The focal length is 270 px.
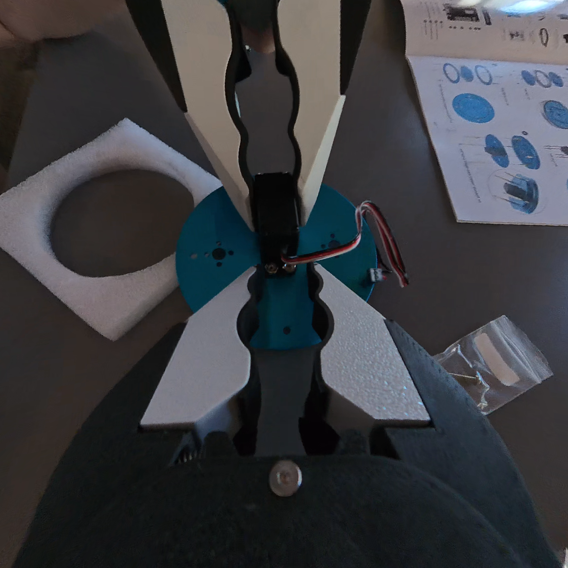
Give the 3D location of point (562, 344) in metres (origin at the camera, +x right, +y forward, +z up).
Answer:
(0.171, 0.161, -0.037)

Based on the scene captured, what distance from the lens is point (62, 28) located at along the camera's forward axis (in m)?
0.25

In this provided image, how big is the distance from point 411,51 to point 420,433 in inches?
14.43

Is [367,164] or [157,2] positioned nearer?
[157,2]

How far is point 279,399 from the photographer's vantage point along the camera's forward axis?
0.463 ft

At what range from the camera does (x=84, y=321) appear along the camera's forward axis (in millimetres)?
154

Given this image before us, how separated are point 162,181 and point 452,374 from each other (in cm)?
22.9

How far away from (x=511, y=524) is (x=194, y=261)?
15.6 centimetres

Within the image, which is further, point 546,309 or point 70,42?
point 70,42

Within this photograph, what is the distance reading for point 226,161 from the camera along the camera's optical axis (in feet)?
0.43

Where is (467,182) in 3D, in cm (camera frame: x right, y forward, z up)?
(14.6, 21.3, 8.0)

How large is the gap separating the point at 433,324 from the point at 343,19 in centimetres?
15.5

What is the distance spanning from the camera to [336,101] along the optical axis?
4.71 inches

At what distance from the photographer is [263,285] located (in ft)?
0.50

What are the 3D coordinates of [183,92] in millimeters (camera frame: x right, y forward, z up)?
(-43, 118, 82)

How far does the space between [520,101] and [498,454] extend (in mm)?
344

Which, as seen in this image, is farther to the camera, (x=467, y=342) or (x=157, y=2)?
(x=467, y=342)

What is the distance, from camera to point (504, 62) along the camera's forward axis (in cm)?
28.0

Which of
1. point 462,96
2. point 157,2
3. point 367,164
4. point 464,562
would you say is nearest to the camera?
point 464,562

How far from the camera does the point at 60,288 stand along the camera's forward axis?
0.15 m

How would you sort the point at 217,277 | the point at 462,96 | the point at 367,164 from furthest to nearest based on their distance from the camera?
the point at 462,96
the point at 367,164
the point at 217,277

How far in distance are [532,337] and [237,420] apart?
189mm

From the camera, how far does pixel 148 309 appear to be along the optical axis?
0.508ft
